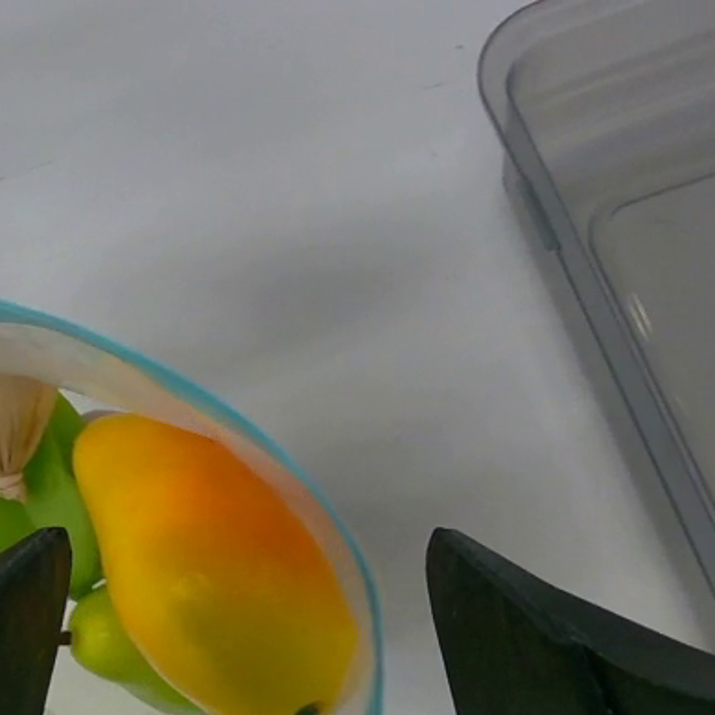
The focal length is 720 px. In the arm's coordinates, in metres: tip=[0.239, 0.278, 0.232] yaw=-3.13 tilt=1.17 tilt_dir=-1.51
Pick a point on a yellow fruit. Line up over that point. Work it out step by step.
Yellow fruit: pixel (229, 597)
Where the gripper would land: (267, 569)
Offset right in the image ≈ -0.009 m
Offset up in the image ≈ -0.007 m
Image right, in the arm's axes = (cos(yaw), sin(yaw)) = (cos(-3.13), sin(-3.13)) = (-1.000, -0.012)
Image up, in the arm's axes = (-sin(yaw), cos(yaw)) = (0.012, -1.000)
Move = offset right * image right + offset up * image up = -0.009 * (-1.000, -0.012) + (-0.007) * (0.012, -1.000) = (0.009, 0.007) m
New position = tip + move = (0.239, 0.278) + (0.009, 0.007) = (0.248, 0.285) m
Distance to move = sqrt(0.009^2 + 0.007^2) = 0.011 m
Already lined up (within 0.02 m)? 0.011 < 0.02, so yes
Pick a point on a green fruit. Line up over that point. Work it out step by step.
Green fruit: pixel (105, 653)
Where the gripper would land: (267, 569)
Offset right in the image ≈ -0.057 m
Offset up in the image ≈ -0.019 m
Image right, in the arm's axes = (cos(yaw), sin(yaw)) = (cos(-3.13), sin(-3.13)) = (-1.000, -0.012)
Image up, in the arm's axes = (-sin(yaw), cos(yaw)) = (0.012, -1.000)
Move = offset right * image right + offset up * image up = -0.057 * (-1.000, -0.012) + (-0.019) * (0.012, -1.000) = (0.057, 0.020) m
New position = tip + move = (0.239, 0.278) + (0.057, 0.020) = (0.296, 0.298) m
Distance to move = sqrt(0.057^2 + 0.020^2) = 0.060 m
Already lined up (within 0.02 m)? 0.060 >= 0.02, so no
